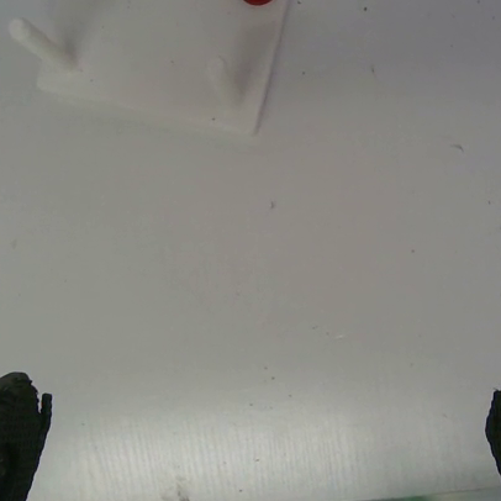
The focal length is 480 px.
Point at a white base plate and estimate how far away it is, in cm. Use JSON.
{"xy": [143, 25], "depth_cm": 34.4}
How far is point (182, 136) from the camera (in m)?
0.345
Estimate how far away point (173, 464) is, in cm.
33.3
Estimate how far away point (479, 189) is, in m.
0.328
